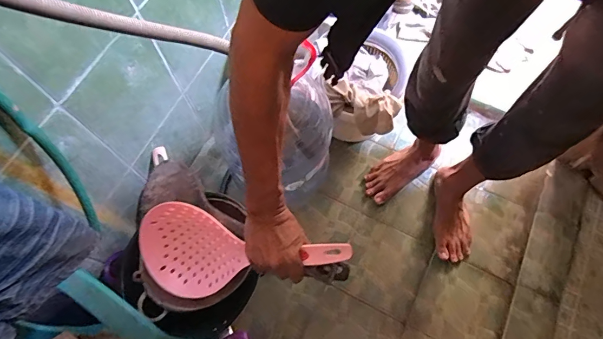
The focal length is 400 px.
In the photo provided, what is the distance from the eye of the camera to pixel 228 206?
2.279 feet

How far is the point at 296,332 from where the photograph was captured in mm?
885

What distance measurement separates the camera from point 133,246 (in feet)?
2.640

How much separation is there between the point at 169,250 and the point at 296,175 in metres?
0.275

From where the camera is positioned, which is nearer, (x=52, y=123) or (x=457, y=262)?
(x=52, y=123)

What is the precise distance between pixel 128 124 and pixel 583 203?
3.443ft

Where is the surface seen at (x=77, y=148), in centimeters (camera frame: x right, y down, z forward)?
(-37.2, -3.6, 65.7)

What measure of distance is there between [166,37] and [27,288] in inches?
14.38

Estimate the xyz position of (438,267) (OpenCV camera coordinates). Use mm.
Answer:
(321, 229, 925)

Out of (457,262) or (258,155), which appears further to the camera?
(457,262)

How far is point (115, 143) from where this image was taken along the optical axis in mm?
736

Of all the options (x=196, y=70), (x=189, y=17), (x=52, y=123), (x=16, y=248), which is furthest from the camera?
(x=196, y=70)

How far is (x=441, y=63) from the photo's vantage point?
604 mm

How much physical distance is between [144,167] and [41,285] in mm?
356

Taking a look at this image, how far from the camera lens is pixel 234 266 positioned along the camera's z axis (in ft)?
1.990

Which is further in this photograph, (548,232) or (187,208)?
(548,232)

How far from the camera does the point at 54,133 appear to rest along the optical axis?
60.1 centimetres

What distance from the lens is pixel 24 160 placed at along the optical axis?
0.578 metres

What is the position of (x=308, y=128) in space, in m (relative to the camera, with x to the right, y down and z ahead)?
(0.012, -0.075, 0.711)

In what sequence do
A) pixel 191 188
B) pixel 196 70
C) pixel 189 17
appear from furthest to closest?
1. pixel 196 70
2. pixel 189 17
3. pixel 191 188

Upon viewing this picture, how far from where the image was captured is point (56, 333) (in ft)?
2.083

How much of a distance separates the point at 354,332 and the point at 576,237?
1.892 feet

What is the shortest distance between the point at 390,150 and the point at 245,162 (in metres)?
0.633
